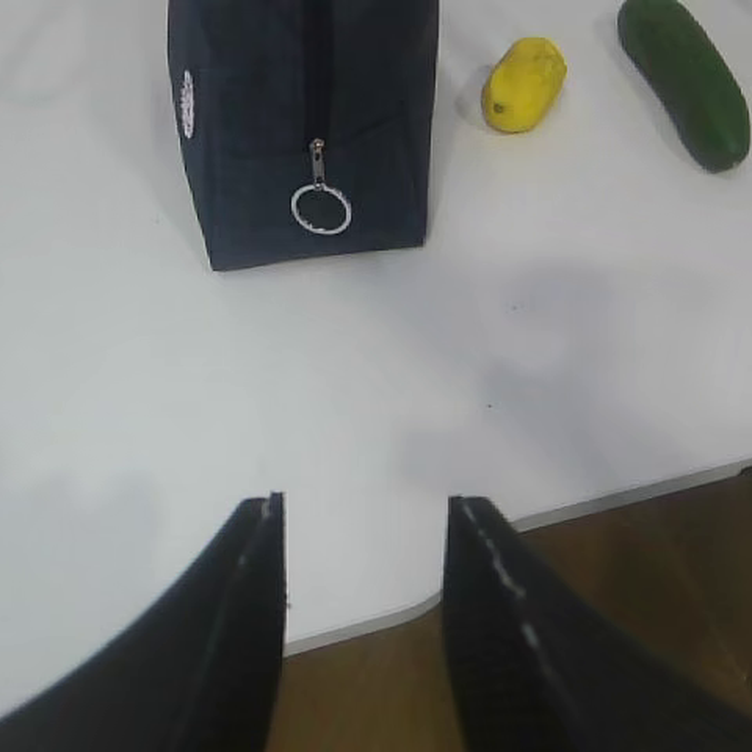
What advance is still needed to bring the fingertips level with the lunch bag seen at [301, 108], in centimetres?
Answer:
Around 25.3 centimetres forward.
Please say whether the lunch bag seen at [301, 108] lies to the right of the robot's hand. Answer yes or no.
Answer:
No
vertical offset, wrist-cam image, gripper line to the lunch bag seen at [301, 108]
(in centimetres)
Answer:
A correction of 5.0 centimetres up.
